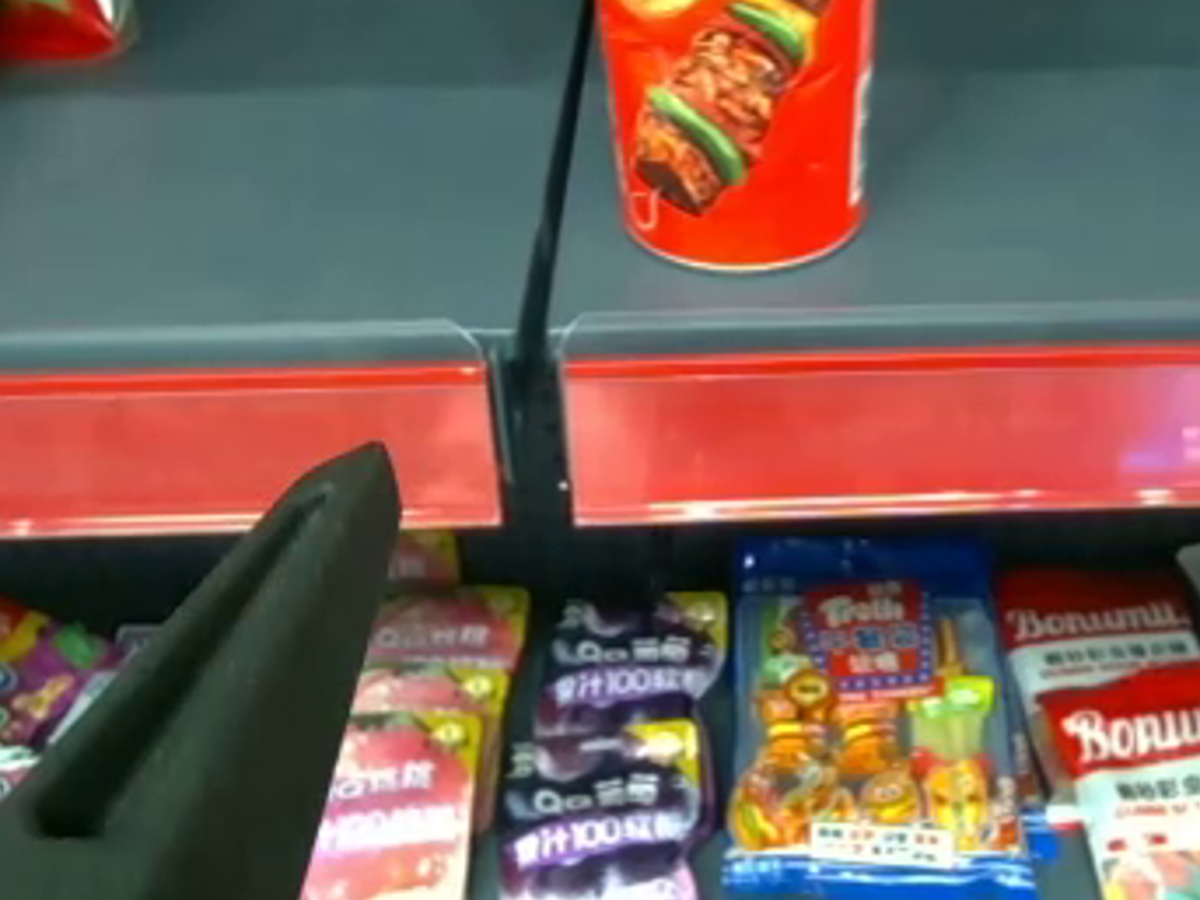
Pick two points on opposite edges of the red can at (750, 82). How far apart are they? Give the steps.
True size: about 6.0 cm
Opposite edges: (610, 82), (865, 82)
Size in the image = 865 - 610 = 255 px
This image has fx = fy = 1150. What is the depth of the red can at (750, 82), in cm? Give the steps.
Depth = focal length * true size / size in the image = 1150 * 6.0 / 255 = 27.1 cm
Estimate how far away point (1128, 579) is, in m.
0.74
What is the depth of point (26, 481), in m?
0.28
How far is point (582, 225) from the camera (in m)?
0.31
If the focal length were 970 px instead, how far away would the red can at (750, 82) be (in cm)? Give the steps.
Depth = focal length * true size / size in the image = 970 * 6.0 / 255 = 22.8 cm
